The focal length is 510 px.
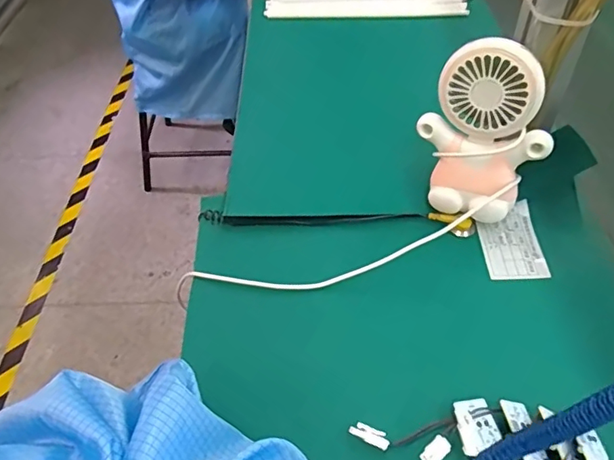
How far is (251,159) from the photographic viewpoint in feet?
2.147

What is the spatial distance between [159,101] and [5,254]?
2.194 feet

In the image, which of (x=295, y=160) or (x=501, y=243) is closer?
(x=501, y=243)

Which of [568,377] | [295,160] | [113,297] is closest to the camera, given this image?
[568,377]

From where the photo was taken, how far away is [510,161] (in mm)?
434

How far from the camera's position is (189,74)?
1.280 m

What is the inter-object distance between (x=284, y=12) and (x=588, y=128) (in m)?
0.462

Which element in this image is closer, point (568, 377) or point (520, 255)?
point (568, 377)

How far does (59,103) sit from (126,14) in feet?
3.168

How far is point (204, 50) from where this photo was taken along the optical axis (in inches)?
47.99

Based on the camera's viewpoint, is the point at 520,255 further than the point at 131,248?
No

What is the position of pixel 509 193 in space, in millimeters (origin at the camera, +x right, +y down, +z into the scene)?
(178, -33, 456)

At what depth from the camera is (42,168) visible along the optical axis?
1747 mm

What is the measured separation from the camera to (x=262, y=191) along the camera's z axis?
667 millimetres

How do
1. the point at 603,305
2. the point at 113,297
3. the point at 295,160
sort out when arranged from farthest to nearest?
the point at 113,297
the point at 295,160
the point at 603,305

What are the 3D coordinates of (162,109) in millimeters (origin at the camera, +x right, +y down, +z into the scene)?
(-411, -343, 1456)

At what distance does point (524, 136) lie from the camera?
0.423 m

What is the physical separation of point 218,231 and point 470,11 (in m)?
0.528

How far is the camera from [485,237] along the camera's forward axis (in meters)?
0.470

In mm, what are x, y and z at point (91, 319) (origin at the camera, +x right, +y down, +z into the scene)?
(-570, 238, 1358)

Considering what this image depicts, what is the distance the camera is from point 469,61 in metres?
0.404

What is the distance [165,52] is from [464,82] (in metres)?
1.016

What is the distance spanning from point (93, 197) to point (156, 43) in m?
0.598
